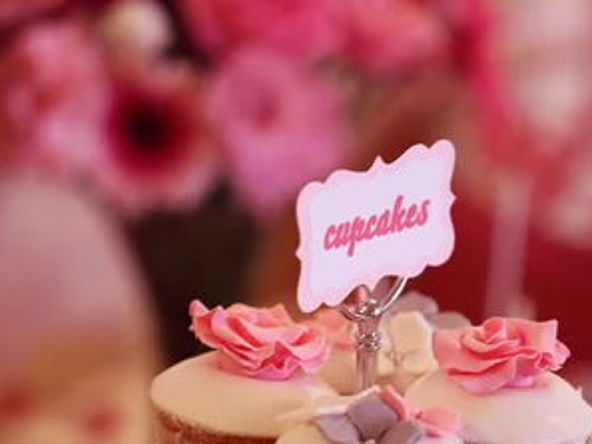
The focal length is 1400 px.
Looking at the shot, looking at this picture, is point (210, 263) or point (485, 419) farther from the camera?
point (210, 263)

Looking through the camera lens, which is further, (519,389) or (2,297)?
(2,297)

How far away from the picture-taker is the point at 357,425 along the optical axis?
2.03 feet

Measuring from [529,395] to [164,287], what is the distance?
706 millimetres

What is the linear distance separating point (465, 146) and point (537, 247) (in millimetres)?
425

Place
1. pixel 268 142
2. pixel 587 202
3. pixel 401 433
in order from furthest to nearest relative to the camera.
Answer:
pixel 587 202 → pixel 268 142 → pixel 401 433

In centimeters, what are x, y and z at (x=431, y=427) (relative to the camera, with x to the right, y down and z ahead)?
(6, 9, 62)

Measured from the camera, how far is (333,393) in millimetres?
673

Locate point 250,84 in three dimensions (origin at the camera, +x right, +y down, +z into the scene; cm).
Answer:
(-4, -12, 119)

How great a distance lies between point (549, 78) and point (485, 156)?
625 mm

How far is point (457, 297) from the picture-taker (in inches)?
63.9

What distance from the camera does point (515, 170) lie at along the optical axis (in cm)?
162

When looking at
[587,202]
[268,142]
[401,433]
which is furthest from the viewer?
[587,202]

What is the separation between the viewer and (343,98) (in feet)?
4.28

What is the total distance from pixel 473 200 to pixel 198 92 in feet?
2.09

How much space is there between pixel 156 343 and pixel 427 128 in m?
0.78

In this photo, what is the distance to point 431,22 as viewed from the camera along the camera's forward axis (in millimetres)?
1268

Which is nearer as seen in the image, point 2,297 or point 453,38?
point 453,38

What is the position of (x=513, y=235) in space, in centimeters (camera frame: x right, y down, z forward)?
(25, 2, 158)

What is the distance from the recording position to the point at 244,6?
116 cm

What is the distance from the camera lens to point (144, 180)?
119 centimetres

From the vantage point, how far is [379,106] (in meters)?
1.43

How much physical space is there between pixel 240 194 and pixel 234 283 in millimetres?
100
